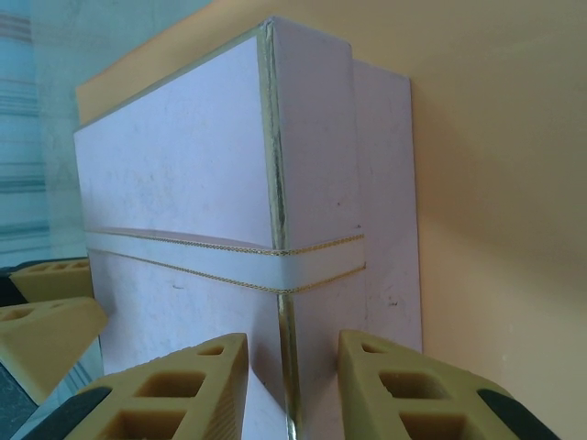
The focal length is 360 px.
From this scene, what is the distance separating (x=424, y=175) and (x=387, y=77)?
0.036 m

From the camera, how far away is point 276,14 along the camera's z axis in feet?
0.552

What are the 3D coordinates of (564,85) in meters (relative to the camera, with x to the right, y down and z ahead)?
(0.074, -0.036, 0.097)

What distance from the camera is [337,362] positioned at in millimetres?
92

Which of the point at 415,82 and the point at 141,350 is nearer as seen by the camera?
the point at 415,82

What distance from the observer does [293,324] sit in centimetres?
8.3

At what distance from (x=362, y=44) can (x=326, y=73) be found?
0.062 meters

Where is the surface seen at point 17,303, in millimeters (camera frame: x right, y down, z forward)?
(-154, 48, 201)

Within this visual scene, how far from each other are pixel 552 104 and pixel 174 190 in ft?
0.368

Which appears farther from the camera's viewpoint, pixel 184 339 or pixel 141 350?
pixel 141 350

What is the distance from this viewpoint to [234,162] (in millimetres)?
90

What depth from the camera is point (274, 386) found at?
89 millimetres

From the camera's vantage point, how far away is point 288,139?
80 mm

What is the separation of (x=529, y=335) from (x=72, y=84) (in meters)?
0.456

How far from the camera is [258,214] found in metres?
0.086

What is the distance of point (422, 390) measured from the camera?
72mm

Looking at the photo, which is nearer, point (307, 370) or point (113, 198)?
point (307, 370)
